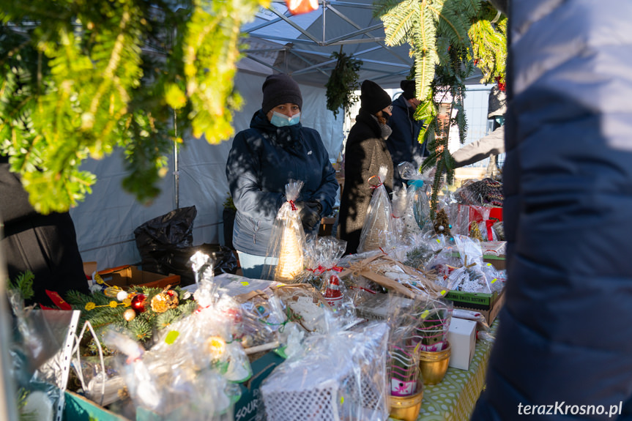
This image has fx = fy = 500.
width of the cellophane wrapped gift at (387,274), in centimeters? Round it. 22 cm
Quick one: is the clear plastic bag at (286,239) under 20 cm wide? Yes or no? yes
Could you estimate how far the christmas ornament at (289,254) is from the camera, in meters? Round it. 2.04 m
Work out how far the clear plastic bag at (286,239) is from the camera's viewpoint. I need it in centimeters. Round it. 205 cm
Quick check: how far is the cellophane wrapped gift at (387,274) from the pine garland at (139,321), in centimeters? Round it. 89 cm
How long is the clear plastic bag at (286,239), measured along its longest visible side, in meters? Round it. 0.43 m
